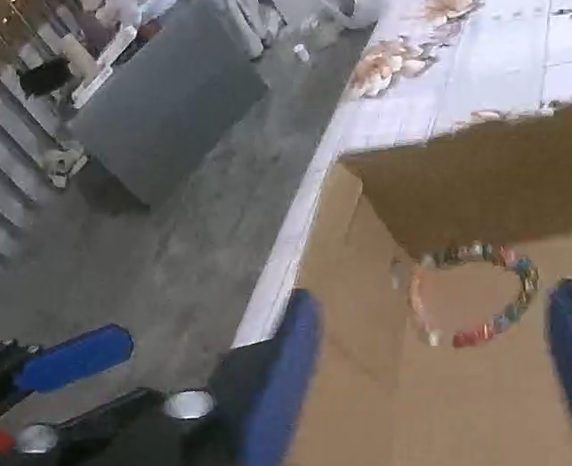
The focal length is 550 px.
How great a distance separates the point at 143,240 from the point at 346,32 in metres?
0.934

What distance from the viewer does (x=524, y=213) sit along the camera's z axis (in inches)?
12.82

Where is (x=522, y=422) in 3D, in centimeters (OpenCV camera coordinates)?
(12.8, 11.2, 27.9)

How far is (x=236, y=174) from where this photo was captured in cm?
156.7

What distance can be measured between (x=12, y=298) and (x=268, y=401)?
2220mm

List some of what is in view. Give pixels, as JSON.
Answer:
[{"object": "bracelet", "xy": [475, 298]}]

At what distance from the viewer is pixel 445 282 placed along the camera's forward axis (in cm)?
36.7

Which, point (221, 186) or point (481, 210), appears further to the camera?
point (221, 186)

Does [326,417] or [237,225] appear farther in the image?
[237,225]

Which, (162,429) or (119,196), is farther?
(119,196)

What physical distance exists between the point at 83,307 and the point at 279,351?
5.459 ft

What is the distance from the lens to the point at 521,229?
0.338 metres

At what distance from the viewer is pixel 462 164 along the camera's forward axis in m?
0.309

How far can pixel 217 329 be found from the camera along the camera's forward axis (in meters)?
1.231

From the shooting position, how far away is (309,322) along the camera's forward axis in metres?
0.118

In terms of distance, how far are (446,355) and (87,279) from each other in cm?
157.3

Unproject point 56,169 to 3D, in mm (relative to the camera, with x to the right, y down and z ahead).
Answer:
(-1076, -253, 2370)

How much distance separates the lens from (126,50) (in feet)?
5.082
